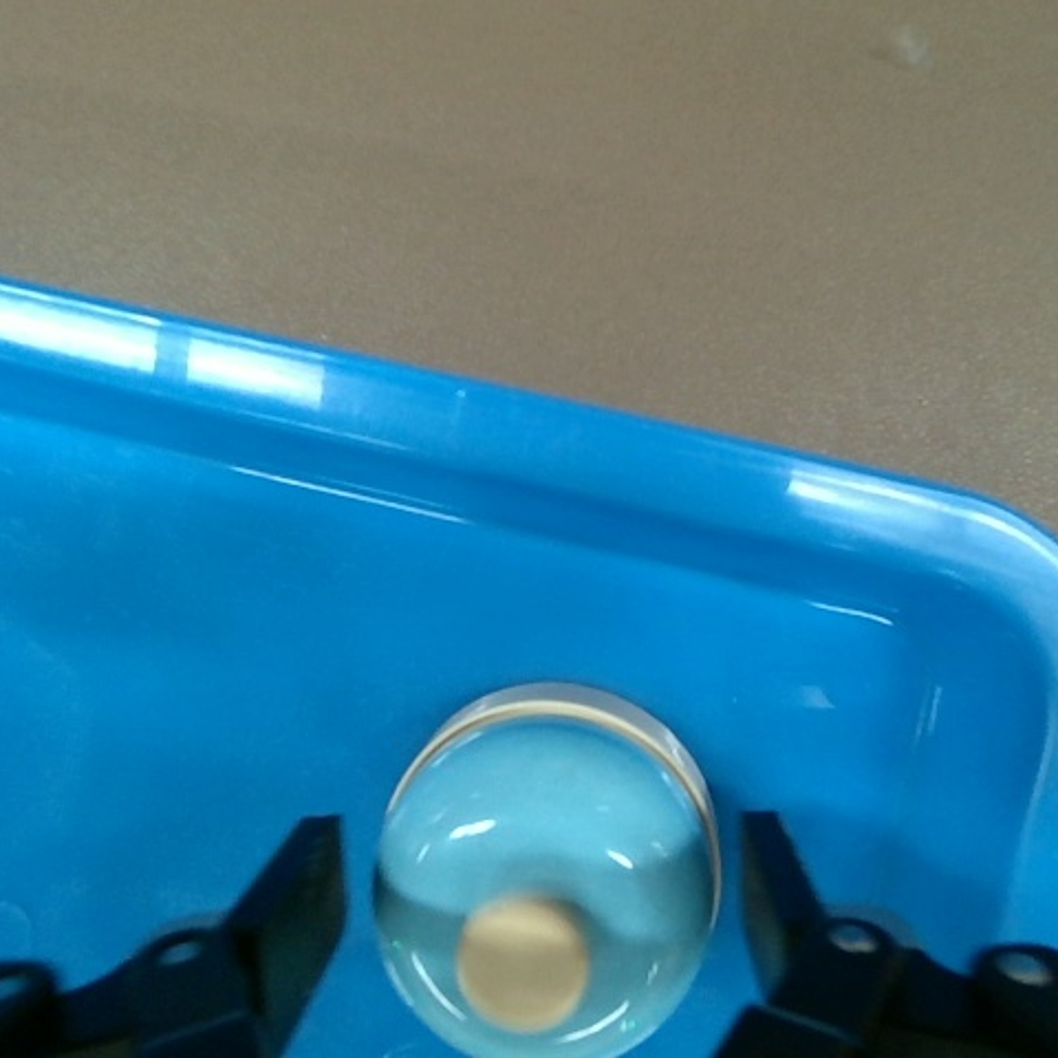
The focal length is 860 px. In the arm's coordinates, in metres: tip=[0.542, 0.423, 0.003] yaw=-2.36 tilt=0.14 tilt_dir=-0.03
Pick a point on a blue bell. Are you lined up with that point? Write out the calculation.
Blue bell: pixel (545, 849)
Going straight down, the gripper lands at: (539, 842)
Gap right in the image ≈ 0.006 m
Gap up in the image ≈ 0.011 m
Image right, in the arm's axes = (cos(yaw), sin(yaw)) = (cos(-2.36), sin(-2.36)) = (-0.710, -0.704)
Image up, in the arm's axes = (-sin(yaw), cos(yaw)) = (0.704, -0.710)
Move = gap right × image right + gap up × image up = 0.006 × (-0.710, -0.704) + 0.011 × (0.704, -0.710) = (0.003, -0.012) m
Target = tip + move = (0.542, 0.423) + (0.003, -0.012) = (0.545, 0.411) m
Distance to move = √(0.003² + (-0.012)²) = 0.012 m
Lined up (within 0.02 m)? 0.012 < 0.02, so yes
